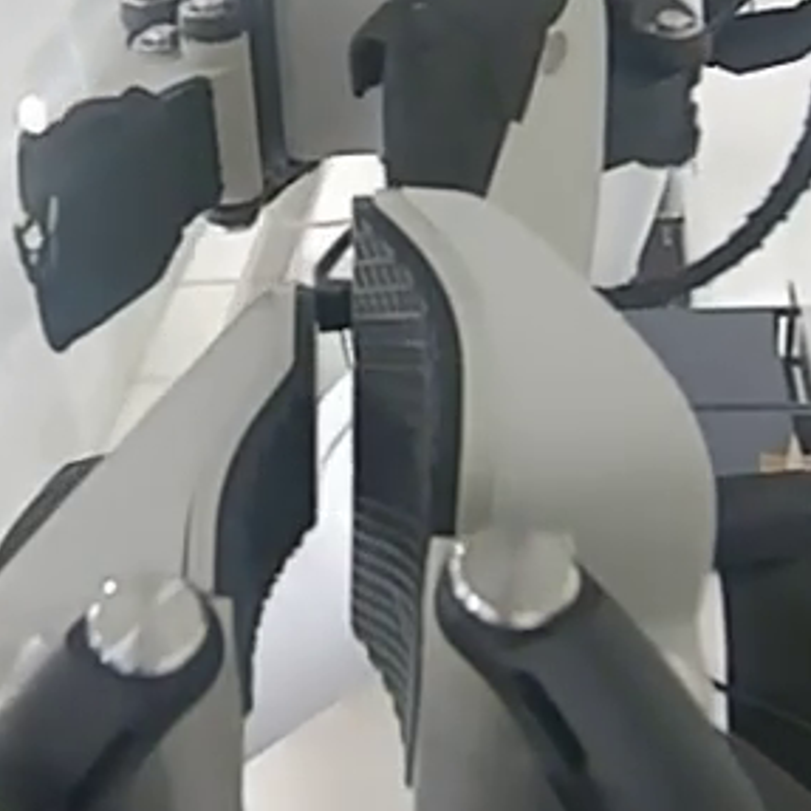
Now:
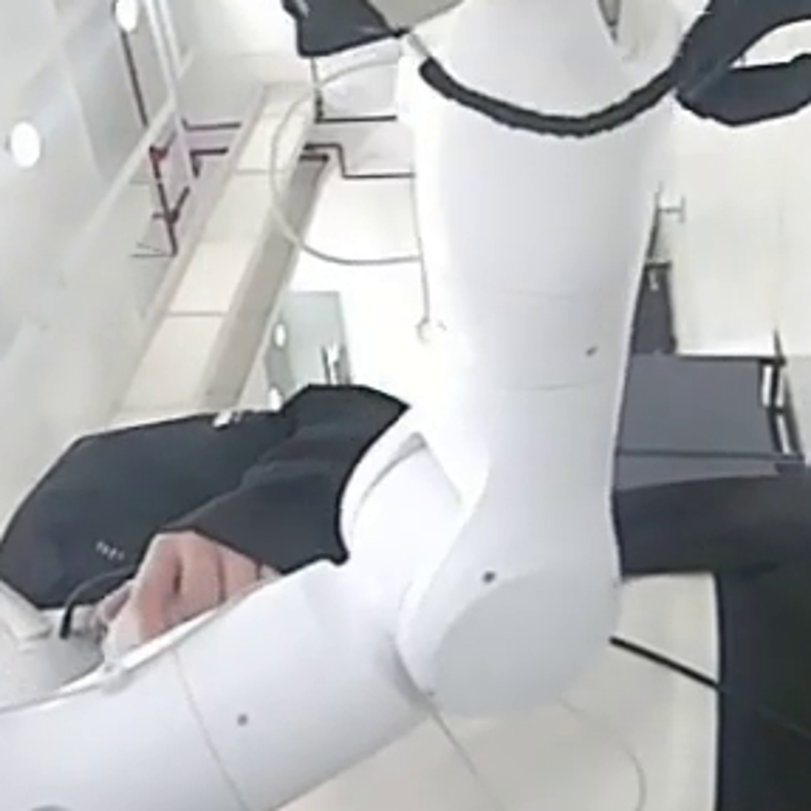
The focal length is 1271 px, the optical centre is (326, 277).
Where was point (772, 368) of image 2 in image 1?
[787, 319]
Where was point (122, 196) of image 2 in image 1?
hidden
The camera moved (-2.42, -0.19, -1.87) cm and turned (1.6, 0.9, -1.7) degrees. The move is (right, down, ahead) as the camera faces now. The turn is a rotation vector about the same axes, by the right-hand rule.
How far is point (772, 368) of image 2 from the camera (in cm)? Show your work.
In image 1: (787, 319)
Lens distortion: small
With the camera's turn undone = (787, 319) rotated by (-1.6, -0.9, 1.7) degrees = (763, 368)
Disparity in x = 763 - 772 = -9 px, too small to triangulate
Depth: about 447.4 cm
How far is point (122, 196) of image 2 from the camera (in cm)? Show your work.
In image 1: hidden, so can't triangulate
Depth: about 635.1 cm
